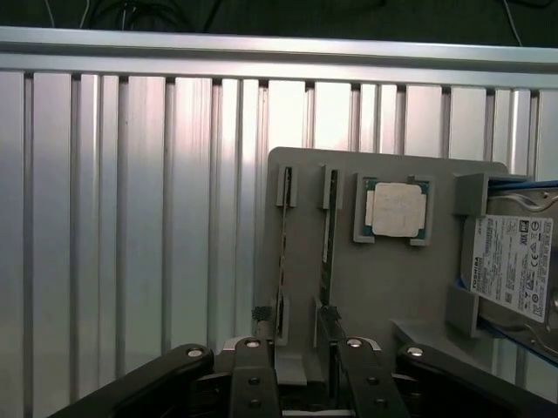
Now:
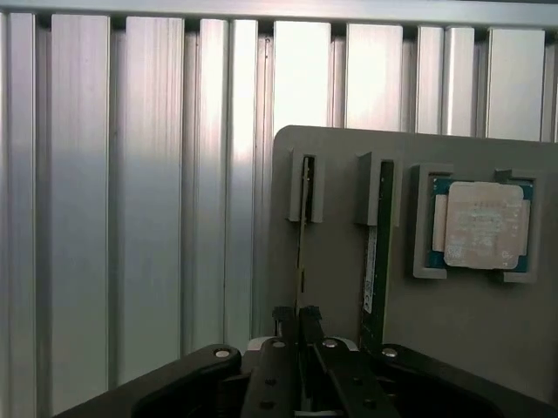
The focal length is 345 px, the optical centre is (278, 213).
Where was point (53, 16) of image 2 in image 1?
[129, 77]
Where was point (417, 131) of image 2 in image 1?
[359, 149]
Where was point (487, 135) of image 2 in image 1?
[405, 152]
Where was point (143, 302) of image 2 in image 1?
[184, 258]
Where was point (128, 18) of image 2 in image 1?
[176, 78]
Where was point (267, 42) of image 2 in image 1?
[264, 91]
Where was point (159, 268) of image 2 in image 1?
[194, 236]
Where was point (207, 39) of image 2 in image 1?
[226, 92]
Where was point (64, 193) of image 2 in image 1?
[135, 189]
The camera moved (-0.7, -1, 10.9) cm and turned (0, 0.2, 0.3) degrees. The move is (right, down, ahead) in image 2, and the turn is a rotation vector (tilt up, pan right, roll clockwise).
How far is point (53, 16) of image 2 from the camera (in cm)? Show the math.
In image 1: (129, 77)
Lens distortion: small
With the camera's turn undone = (129, 77) rotated by (0, -0.2, -0.3) degrees = (127, 78)
Disparity in x = 127 − 53 = 74 px
Pixels from centre = 127 − 278 = -151 px
Depth = (focal length × move right − pixels from centre × move ahead) ÷ disparity = (345 × (-0.7) − (-151) × 10.9) ÷ 74 = (-241.5 − (-1645.9)) ÷ 74 = 1404.4 ÷ 74 = 19.0 cm
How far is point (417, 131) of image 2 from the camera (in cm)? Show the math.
In image 1: (359, 149)
Lens distortion: small
With the camera's turn undone = (359, 149) rotated by (0, -0.2, -0.3) degrees = (357, 149)
Disparity in x = 357 − 417 = -60 px
Pixels from centre = 357 − 278 = 79 px
Depth = (focal length × move right − pixels from centre × move ahead) ÷ disparity = (345 × (-0.7) − 79 × 10.9) ÷ (-60) = (-241.5 − 861.1) ÷ (-60) = -1102.6 ÷ (-60) = 18.4 cm
